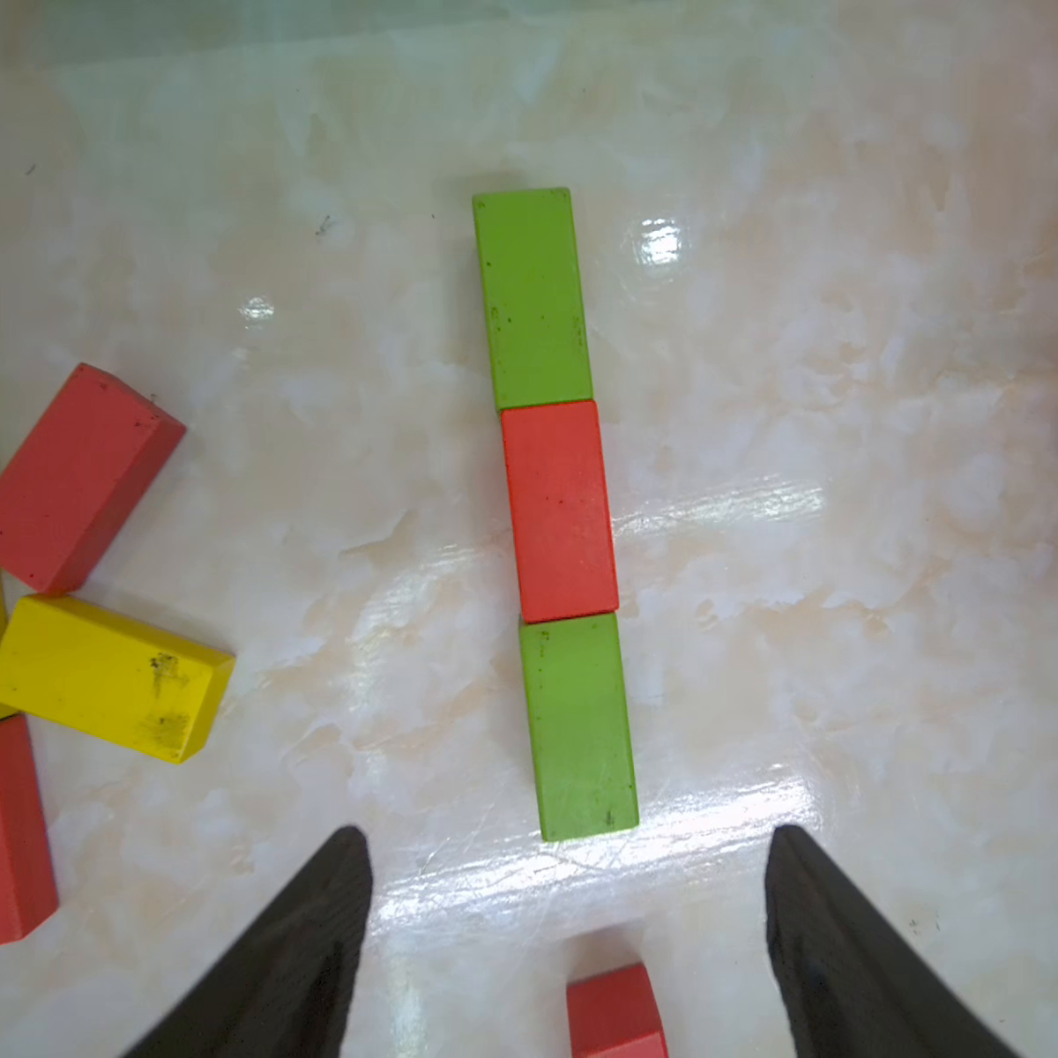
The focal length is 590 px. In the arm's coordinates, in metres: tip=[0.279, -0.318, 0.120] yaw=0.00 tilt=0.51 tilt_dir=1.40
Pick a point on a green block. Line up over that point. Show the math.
Green block: at (580, 727)
Where the gripper would land: (547, 710)
Offset right in the picture ≈ 0.010 m
Offset up in the picture ≈ -0.005 m
Picture right, in the arm's axes = (cos(yaw), sin(yaw)) = (cos(0.00), sin(0.00)) = (1.000, 0.000)
Picture up, in the arm's axes = (-sin(yaw), cos(yaw)) = (0.000, 1.000)
Move = offset right · picture right + offset up · picture up = 0.010 · (1.000, 0.000) + (-0.005) · (0.000, 1.000) = (0.010, -0.005) m
Target = tip + move = (0.279, -0.318) + (0.010, -0.005) = (0.289, -0.323) m
Distance to move = √(0.010² + (-0.005)²) = 0.011 m
Already lined up (within 0.02 m)? 0.011 < 0.02, so yes
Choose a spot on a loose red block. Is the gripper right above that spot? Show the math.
Loose red block: at (616, 1012)
Where the gripper would land: (547, 710)
Offset right in the picture ≈ 0.023 m
Offset up in the picture ≈ -0.091 m
Picture right, in the arm's axes = (cos(yaw), sin(yaw)) = (cos(0.00), sin(0.00)) = (1.000, 0.000)
Picture up, in the arm's axes = (-sin(yaw), cos(yaw)) = (0.000, 1.000)
Move = offset right · picture right + offset up · picture up = 0.023 · (1.000, 0.000) + (-0.091) · (0.000, 1.000) = (0.023, -0.091) m
Target = tip + move = (0.279, -0.318) + (0.023, -0.091) = (0.302, -0.409) m
Distance to move = √(0.023² + (-0.091)²) = 0.094 m
Lined up (within 0.02 m)? 0.094 ≥ 0.02, so no
